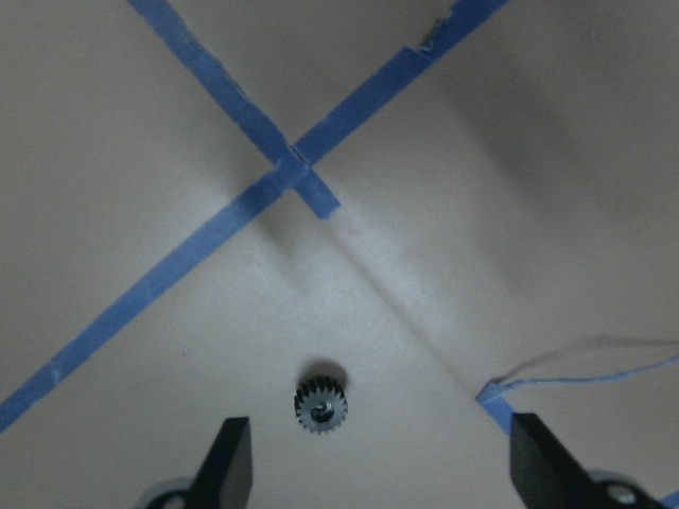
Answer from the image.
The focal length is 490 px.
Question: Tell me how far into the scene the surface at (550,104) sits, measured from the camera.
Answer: 16.6 centimeters

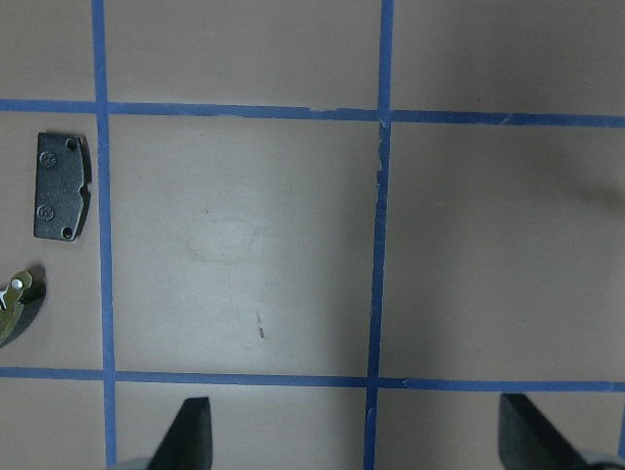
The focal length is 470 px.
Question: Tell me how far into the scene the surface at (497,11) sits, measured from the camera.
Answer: 38.9 centimeters

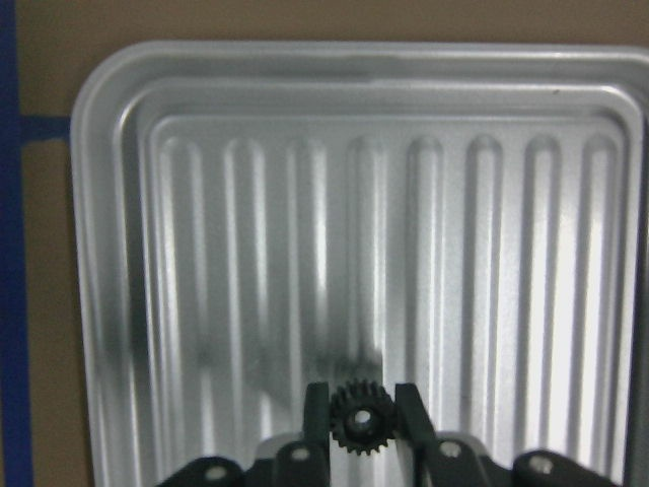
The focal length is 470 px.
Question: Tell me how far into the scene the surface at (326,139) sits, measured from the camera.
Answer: 15.8 centimeters

